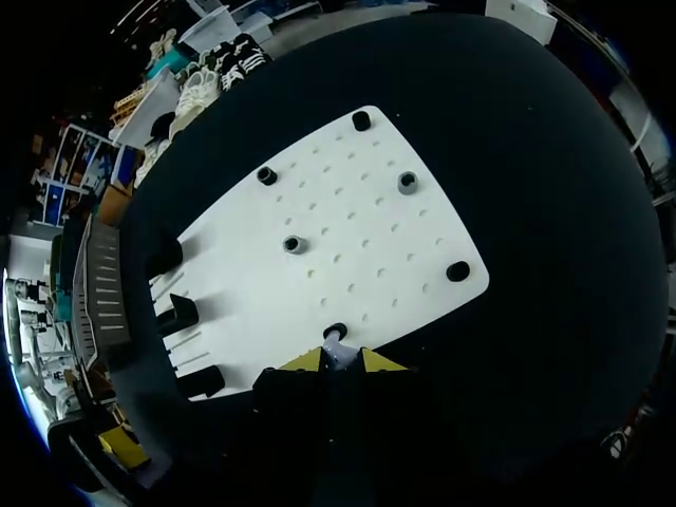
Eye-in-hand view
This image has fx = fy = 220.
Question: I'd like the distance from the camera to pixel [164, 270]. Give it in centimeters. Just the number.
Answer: 17.2

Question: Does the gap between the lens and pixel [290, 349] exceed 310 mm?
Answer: nope

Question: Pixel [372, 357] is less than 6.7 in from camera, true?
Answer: yep

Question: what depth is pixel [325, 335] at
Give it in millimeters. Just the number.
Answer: 125

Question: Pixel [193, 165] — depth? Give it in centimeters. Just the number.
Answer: 19.9

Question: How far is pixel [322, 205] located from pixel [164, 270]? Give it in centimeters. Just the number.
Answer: 17.5

